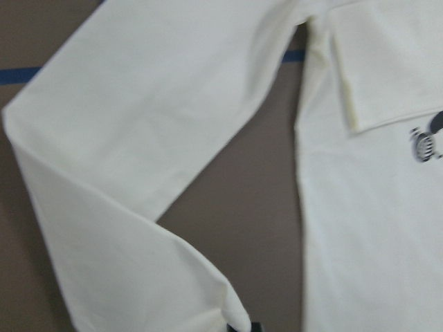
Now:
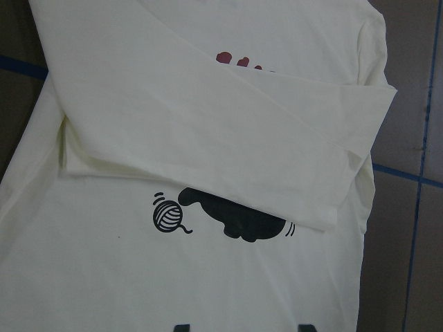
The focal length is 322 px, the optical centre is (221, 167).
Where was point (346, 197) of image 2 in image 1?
out of view
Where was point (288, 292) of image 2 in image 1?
out of view
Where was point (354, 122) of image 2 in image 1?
out of view
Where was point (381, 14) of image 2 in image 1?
out of view
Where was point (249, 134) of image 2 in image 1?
out of view
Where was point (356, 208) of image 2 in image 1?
out of view
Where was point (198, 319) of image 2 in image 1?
out of view
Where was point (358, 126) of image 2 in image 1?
out of view
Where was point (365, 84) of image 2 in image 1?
out of view
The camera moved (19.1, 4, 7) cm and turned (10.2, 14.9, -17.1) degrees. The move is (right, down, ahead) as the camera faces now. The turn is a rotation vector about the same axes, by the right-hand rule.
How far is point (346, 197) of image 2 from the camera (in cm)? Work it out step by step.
Match in image 1: out of view, so can't triangulate
Estimated depth: about 46.4 cm
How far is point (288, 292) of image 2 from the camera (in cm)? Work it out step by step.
Match in image 1: out of view, so can't triangulate
Estimated depth: about 40.6 cm
